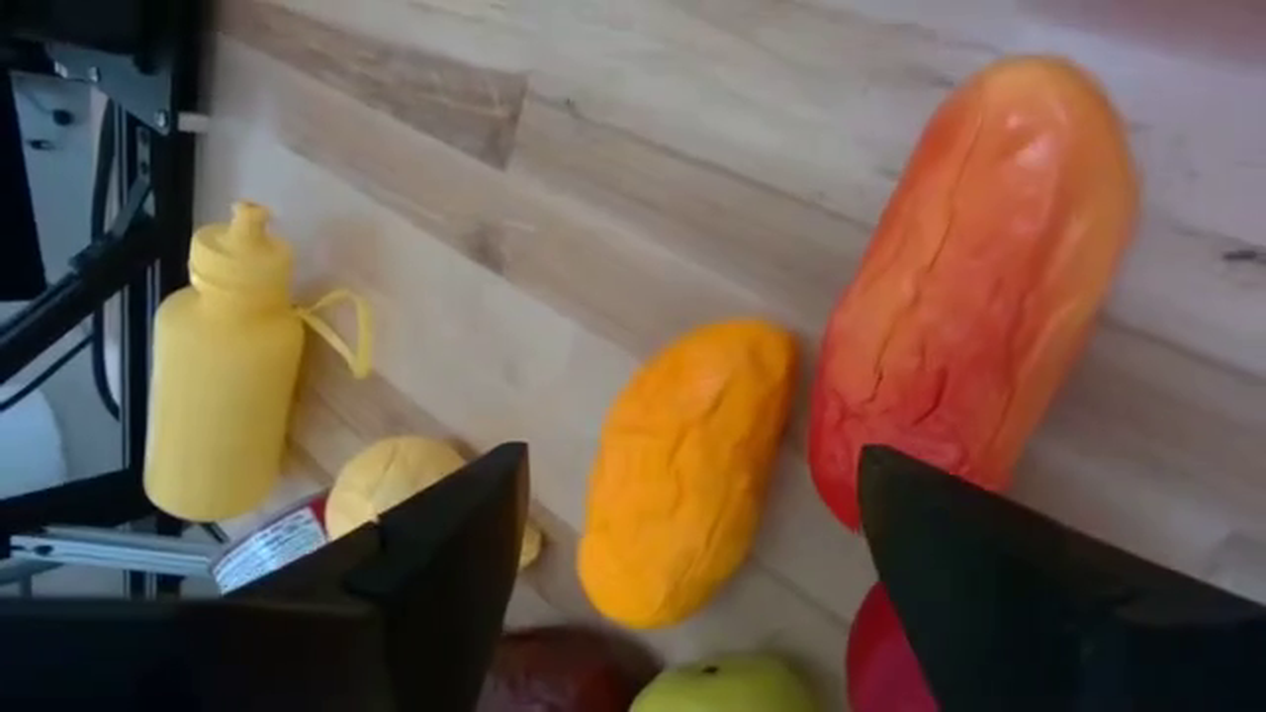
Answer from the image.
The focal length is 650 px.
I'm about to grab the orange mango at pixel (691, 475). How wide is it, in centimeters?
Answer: Somewhere near 5.3 cm.
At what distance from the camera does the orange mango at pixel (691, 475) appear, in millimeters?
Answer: Around 190 mm.
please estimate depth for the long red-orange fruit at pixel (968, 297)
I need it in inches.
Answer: The depth is 5.2 in.
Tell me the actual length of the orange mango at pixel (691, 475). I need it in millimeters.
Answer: Maybe 104 mm.
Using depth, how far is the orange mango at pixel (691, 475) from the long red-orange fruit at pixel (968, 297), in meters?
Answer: I get 0.091 m.
